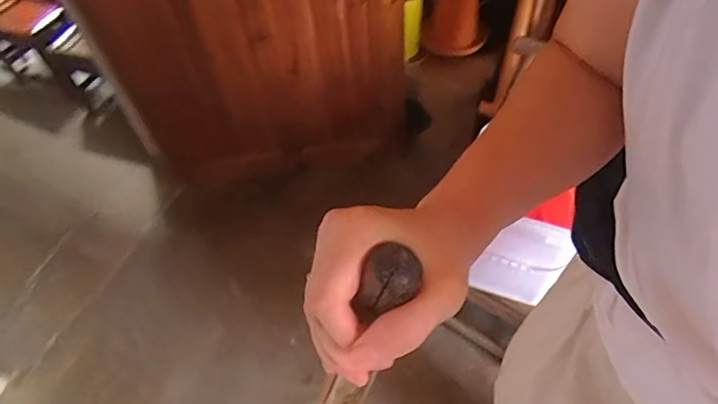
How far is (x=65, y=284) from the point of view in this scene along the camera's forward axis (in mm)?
1611

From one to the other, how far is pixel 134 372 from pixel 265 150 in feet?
2.567

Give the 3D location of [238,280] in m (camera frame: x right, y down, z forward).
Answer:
(-0.405, 0.262, 1.665)

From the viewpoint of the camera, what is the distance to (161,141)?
59.98 inches

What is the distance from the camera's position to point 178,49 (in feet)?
4.396

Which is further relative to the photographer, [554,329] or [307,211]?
[307,211]

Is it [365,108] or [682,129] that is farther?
[365,108]

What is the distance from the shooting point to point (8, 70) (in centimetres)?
209.9

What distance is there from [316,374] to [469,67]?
1.023 meters

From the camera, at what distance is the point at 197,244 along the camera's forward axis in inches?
64.82

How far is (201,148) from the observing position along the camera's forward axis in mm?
1573

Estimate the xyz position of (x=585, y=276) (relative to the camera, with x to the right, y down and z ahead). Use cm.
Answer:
(26.2, 8.7, 58.5)

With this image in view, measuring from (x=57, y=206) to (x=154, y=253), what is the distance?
0.530m

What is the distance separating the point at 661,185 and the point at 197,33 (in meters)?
1.270

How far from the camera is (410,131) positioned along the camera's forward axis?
175.2 cm

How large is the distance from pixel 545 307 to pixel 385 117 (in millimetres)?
1128

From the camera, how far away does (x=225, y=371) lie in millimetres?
1309

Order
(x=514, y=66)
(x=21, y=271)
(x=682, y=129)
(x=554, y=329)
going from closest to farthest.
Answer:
1. (x=682, y=129)
2. (x=554, y=329)
3. (x=514, y=66)
4. (x=21, y=271)

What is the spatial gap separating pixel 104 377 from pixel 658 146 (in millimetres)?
1537

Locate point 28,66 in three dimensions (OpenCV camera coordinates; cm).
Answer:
(-140.9, -57.6, 213.3)

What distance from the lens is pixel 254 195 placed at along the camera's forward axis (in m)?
1.690

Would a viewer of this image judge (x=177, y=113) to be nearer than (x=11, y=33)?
Yes

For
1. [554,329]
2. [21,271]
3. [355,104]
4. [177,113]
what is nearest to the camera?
[554,329]
